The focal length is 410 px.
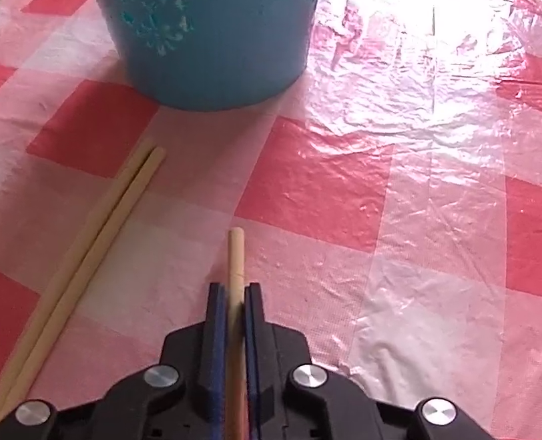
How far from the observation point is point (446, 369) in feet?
0.409

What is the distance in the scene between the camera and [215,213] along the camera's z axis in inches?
6.18

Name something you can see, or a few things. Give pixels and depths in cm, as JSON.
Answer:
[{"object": "crinkled pink-and-white checked plastic cloth", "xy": [421, 257], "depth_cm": 14.8}, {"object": "desk", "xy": [469, 176], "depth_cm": 16.8}]

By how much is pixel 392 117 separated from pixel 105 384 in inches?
6.51

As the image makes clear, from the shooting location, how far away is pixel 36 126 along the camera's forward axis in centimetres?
18.1

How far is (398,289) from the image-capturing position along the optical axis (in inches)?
5.56

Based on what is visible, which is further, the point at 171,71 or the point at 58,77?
the point at 58,77

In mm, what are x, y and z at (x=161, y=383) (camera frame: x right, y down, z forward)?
(-22, 34, 77)

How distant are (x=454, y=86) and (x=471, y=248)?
0.323 ft

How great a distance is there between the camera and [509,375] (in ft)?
0.398

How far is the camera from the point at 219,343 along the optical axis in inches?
3.67

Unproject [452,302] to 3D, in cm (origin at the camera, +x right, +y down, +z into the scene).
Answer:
(6.7, 3.0, 13.8)

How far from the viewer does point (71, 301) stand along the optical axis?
5.28 inches

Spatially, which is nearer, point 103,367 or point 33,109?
point 103,367

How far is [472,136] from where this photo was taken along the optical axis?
0.590ft

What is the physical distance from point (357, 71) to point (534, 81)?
11.7 centimetres

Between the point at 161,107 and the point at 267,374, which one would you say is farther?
the point at 161,107

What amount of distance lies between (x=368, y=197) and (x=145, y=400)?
11.8 centimetres
